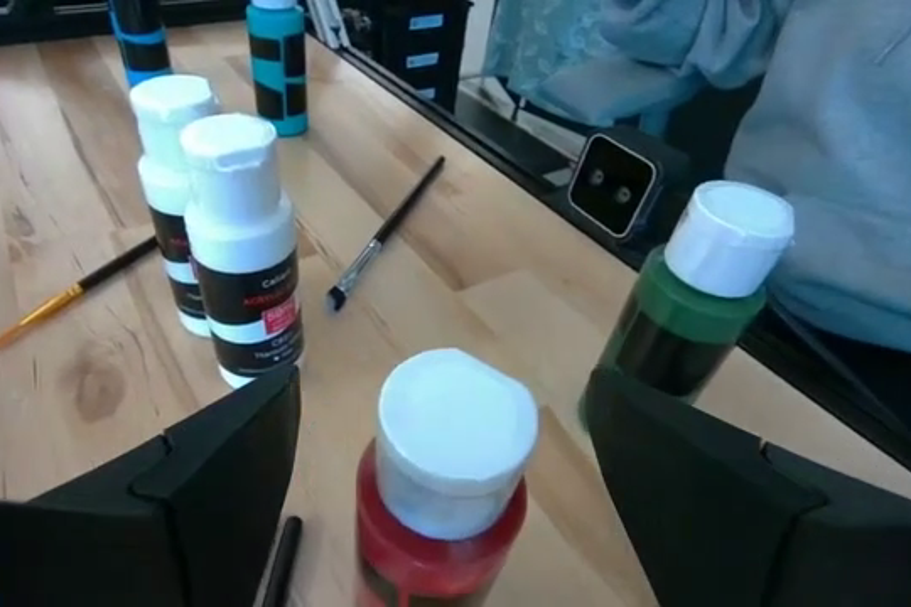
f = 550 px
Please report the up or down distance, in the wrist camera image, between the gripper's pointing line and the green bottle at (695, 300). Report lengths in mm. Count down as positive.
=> -6
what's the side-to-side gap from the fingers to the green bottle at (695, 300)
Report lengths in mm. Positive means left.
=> -72
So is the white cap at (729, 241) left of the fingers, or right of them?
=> right
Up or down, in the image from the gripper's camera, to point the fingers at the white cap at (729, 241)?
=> up
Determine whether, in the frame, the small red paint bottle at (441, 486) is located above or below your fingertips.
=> below
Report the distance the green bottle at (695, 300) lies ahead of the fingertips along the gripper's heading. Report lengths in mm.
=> 47
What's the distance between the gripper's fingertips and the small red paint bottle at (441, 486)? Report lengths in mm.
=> 28
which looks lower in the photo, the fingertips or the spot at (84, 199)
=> the fingertips
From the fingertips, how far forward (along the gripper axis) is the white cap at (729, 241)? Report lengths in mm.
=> 41
